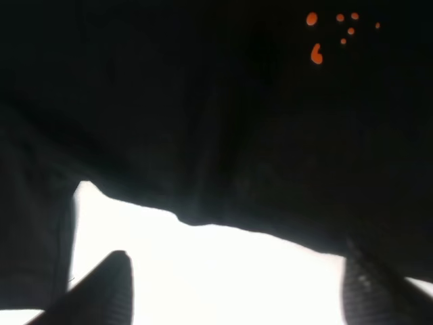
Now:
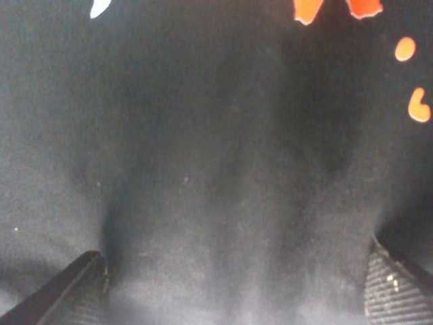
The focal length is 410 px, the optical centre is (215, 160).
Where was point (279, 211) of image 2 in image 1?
[229, 107]
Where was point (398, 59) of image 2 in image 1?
[308, 22]
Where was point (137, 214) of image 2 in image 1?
[139, 97]
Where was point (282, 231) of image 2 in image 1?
[229, 121]
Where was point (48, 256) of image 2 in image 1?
[73, 119]
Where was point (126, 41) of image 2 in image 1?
out of view
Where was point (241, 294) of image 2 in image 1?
[198, 162]
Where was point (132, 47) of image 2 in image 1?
out of view
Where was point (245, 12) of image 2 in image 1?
out of view
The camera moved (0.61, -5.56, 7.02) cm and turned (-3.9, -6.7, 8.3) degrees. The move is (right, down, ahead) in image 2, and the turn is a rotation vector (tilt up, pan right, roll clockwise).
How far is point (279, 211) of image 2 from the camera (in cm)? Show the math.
In image 1: (229, 107)
Lens distortion: small
Corrected for the turn = (229, 107) rotated by (3.9, 6.7, -8.3) degrees = (268, 73)
Disparity in y = 73 - 211 = -138 px
Pixels from centre = 73 - 160 = -87 px
Depth = (focal length * move down - pixels from centre * move ahead) / disparity = (410 * (-5.56) - (-87) * 7.02) / (-138) = (-2279.6 - (-610.74)) / (-138) = -1668.86 / (-138) = 12.1 cm
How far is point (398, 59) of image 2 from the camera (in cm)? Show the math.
In image 1: (308, 22)
Lens distortion: small
Corrected for the turn = (308, 22) rotated by (3.9, 6.7, -8.3) degrees = (339, -31)
Disparity in y = -31 - 59 = -90 px
Pixels from centre = -31 - 160 = -191 px
Depth = (focal length * move down - pixels from centre * move ahead) / disparity = (410 * (-5.56) - (-191) * 7.02) / (-90) = (-2279.6 - (-1340.82)) / (-90) = -938.78 / (-90) = 10.4 cm
